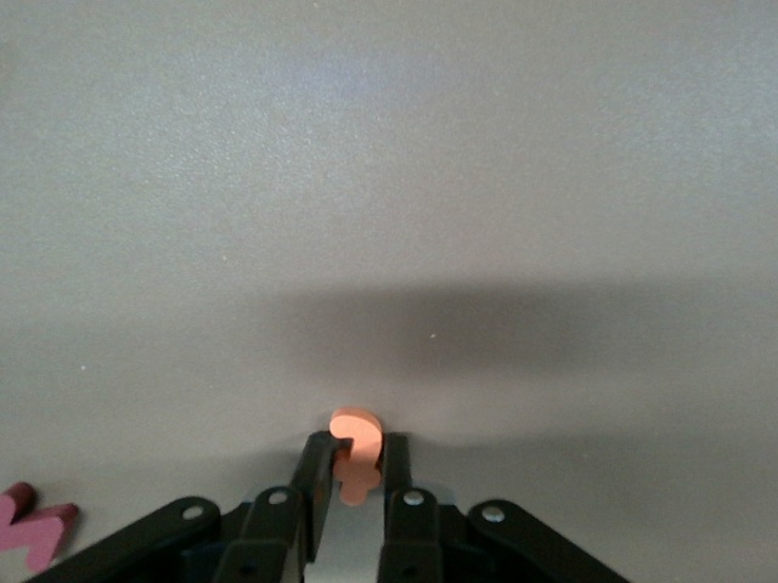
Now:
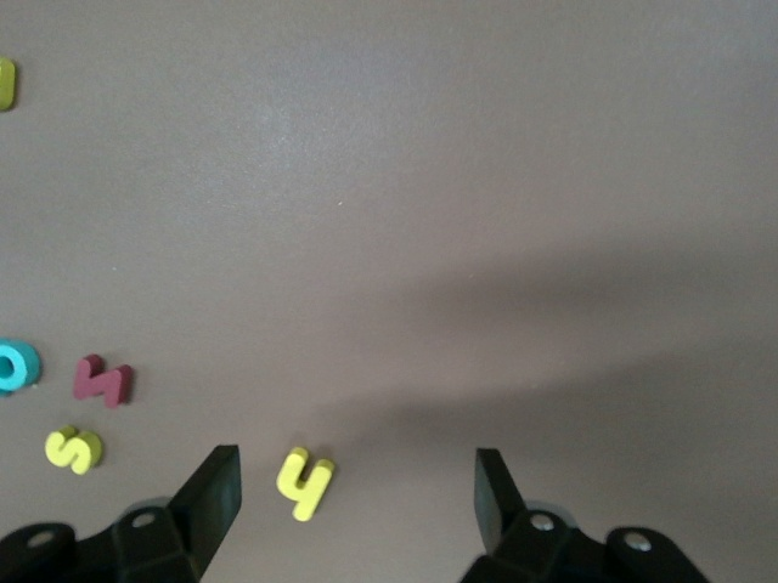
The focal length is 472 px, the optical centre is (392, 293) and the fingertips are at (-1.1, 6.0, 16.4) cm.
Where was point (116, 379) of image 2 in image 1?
[53, 530]
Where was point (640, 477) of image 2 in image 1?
out of view
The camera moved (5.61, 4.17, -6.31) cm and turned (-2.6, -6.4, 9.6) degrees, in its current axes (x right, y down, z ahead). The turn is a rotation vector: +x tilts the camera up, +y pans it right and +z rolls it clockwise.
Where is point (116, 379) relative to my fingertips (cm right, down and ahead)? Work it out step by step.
Same point in image 1: (53, 530)
Lens distortion: small
Corrected for the turn = (53, 530) rotated by (2.6, 6.4, -9.6) degrees = (171, 534)
Shift in y = 534 − 379 = 155 px
Pixels from centre = 534 − 293 = 241 px
Depth = (focal length × move down − pixels from centre × move ahead) ÷ shift = (472 × 4.17 − 241 × (-6.31)) ÷ 155 = (1968.24 − (-1520.71)) ÷ 155 = 3488.95 ÷ 155 = 22.5 cm
Right of the camera ≈ -13.3 cm
Down from the camera ≈ 4.2 cm
From the fingertips = (right, down, depth) − fingertips = (-13.3, 4.2, 22.5) − (-1.1, 6.0, 16.4) = (-12.2, -1.8, 6.1) cm
Is that point where the fingertips would close? no
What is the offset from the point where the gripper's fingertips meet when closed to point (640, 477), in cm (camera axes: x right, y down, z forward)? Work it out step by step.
Same point in image 1: out of view, so can't triangulate
Estimated depth ≈ 22.6 cm
Right of the camera ≈ 12.0 cm
Down from the camera ≈ 9.0 cm
From the fingertips = (right, down, depth) − fingertips = (12.0, 9.0, 22.6) − (-1.1, 6.0, 16.4) = (13.1, 3.0, 6.2) cm
Is that point where the fingertips would close? no
